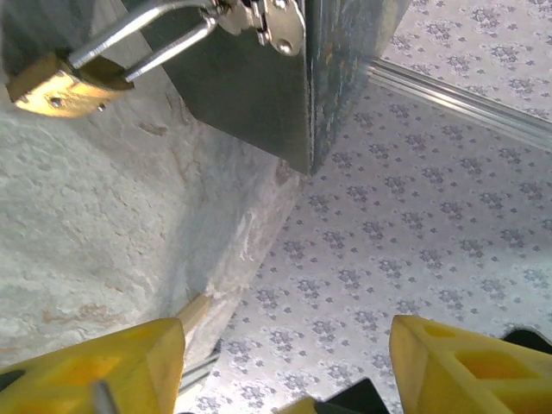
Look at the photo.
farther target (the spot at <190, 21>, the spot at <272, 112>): the spot at <272, 112>
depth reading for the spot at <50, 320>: 7.1 inches
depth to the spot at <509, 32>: 23.5 inches
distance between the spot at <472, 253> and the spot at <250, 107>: 27.1 inches
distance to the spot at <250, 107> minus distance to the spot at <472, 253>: -21.1 inches
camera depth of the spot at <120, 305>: 9.4 inches
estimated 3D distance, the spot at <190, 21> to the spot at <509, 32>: 27.5 inches
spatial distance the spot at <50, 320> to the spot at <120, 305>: 2.4 inches
